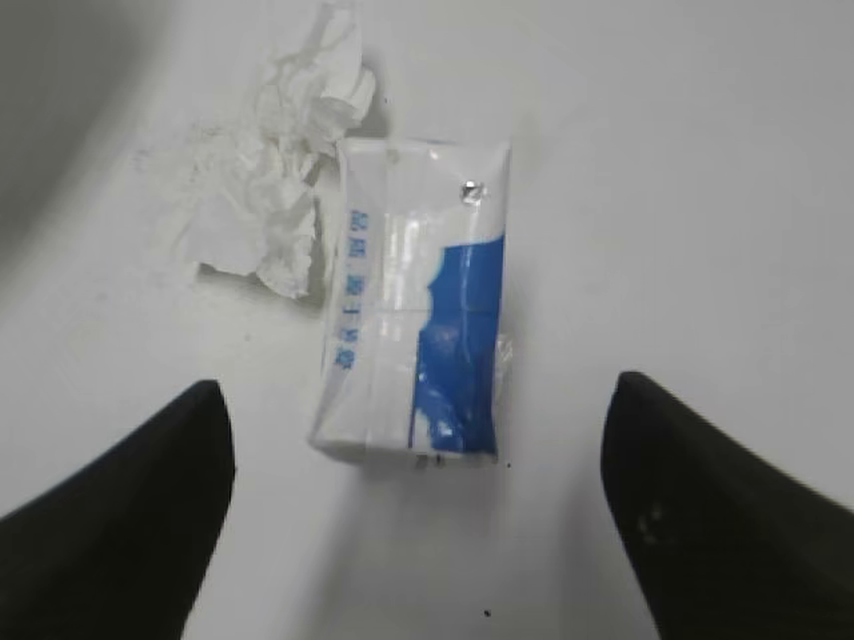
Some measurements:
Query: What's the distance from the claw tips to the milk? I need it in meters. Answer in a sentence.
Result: The gap between the jaw tips and the milk is about 0.022 meters.
